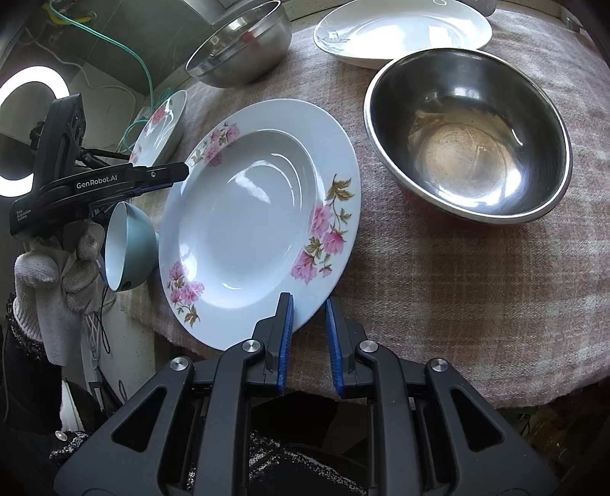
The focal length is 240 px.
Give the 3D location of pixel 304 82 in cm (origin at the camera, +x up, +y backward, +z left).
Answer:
(15.9, -19.5, 0.1)

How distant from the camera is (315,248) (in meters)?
0.13

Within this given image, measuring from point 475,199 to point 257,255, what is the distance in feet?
0.49

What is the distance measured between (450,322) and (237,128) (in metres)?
0.22

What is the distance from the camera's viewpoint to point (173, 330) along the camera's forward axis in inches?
8.67

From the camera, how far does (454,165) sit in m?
0.12

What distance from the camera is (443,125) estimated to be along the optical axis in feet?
0.41

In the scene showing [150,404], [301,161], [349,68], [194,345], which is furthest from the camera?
[194,345]

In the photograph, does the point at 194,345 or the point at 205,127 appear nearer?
the point at 194,345

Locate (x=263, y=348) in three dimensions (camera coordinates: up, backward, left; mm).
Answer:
(-38, -79, 15)

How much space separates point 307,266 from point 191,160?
0.17m

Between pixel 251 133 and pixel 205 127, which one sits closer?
pixel 251 133

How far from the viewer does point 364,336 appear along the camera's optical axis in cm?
8.7

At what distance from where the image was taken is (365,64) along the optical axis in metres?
0.15

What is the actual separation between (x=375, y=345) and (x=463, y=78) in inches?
6.68

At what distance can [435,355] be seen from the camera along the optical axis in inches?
4.31

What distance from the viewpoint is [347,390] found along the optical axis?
0.213 feet
